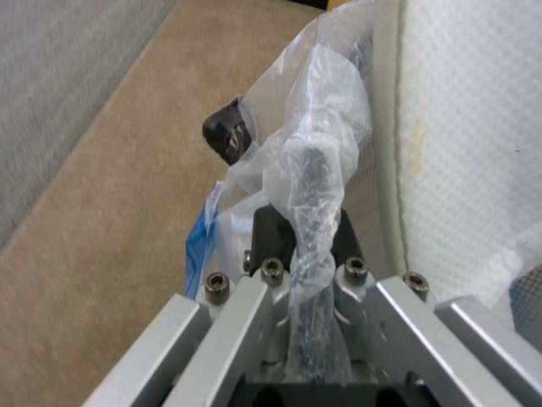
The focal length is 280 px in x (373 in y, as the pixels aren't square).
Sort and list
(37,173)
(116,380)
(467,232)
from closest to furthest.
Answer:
(116,380), (467,232), (37,173)

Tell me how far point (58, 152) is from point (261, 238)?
64.5 centimetres

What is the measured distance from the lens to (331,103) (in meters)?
0.12

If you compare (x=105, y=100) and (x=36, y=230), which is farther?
(x=105, y=100)

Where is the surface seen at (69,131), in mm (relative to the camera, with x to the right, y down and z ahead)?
(-448, -117, 611)

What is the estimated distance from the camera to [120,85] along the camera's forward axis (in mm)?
730

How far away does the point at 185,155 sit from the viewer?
621 mm

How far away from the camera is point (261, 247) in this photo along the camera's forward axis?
111mm

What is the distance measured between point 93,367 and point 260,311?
0.41m

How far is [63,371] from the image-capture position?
1.210 feet

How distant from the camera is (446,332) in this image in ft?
0.23

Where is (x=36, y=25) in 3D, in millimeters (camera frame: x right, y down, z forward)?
(-706, -400, 834)

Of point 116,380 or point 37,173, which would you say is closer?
point 116,380

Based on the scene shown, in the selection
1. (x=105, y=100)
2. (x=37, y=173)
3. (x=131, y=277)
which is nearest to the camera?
(x=131, y=277)

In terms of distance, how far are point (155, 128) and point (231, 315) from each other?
0.65m

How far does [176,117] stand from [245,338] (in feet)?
2.23

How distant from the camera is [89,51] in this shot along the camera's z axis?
796mm

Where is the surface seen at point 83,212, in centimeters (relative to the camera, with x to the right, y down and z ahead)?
(-34.1, 1.4, 50.3)

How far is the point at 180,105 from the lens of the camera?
0.72 m

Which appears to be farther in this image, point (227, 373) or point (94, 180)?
point (94, 180)

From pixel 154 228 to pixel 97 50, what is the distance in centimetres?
55.9

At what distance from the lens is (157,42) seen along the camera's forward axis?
2.881 ft
